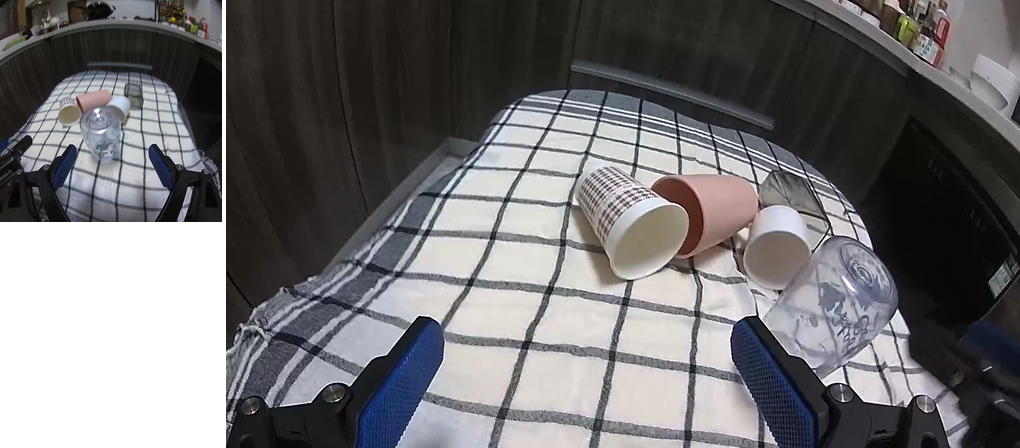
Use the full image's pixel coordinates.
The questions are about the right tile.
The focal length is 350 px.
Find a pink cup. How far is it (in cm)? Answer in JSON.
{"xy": [710, 212], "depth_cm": 27.9}
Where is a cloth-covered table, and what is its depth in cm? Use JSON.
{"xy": [505, 266], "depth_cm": 27.6}
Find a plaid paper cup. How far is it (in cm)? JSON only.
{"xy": [632, 227], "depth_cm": 25.4}
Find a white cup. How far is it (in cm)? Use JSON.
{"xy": [777, 247], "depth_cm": 28.8}
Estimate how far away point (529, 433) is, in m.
0.18
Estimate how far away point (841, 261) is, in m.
0.16
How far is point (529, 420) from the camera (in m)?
0.19
